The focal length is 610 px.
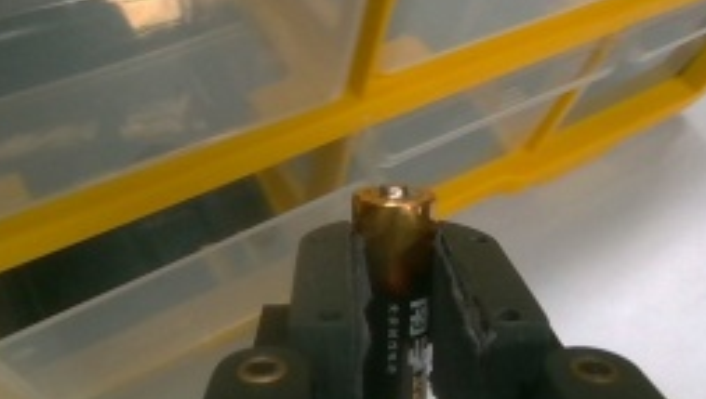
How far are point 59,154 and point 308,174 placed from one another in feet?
0.330

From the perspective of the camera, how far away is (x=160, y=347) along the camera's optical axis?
214 mm

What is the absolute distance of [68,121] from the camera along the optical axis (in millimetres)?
129

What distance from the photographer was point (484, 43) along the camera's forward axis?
0.646 feet

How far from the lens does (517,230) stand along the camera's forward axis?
30.7 cm

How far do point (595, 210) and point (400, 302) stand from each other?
0.861 feet

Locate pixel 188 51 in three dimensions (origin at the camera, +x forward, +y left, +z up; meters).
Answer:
(0.134, 0.036, 0.032)

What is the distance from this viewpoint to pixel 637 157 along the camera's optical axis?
0.349 m

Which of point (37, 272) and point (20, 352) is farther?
point (37, 272)

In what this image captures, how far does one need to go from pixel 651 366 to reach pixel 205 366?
0.666ft

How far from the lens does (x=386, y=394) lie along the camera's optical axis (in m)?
0.094

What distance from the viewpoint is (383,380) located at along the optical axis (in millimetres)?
93

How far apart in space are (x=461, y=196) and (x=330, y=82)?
137mm

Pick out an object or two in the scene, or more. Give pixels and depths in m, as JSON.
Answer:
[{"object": "battery", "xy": [394, 322], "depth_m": 0.092}]

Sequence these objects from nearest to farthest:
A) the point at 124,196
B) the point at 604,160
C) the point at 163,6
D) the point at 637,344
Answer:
the point at 163,6 < the point at 124,196 < the point at 637,344 < the point at 604,160

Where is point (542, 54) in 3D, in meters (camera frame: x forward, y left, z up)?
(0.213, -0.065, 0.049)

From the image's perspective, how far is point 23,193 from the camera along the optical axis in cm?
13.5

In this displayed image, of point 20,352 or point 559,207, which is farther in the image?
point 559,207
